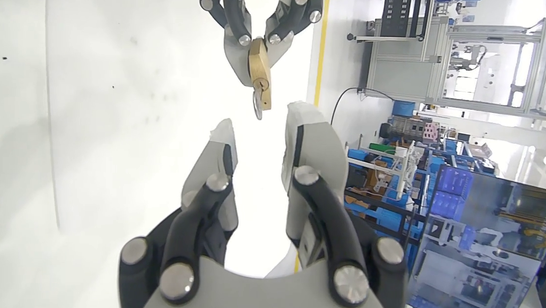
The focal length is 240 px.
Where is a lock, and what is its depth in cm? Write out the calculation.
Position in the image: (260, 69)
Edges: (254, 39), (265, 110)
Size in pixels = √((265 - 254)² + (110 - 39)²) = 72 px
Actual size ≈ 4.9 cm
Depth = focal length × actual size / size in pixels = 240 × 4.9 / 72 = 16.3 cm
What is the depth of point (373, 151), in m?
3.518
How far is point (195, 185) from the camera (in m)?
0.092
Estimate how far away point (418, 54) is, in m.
2.767
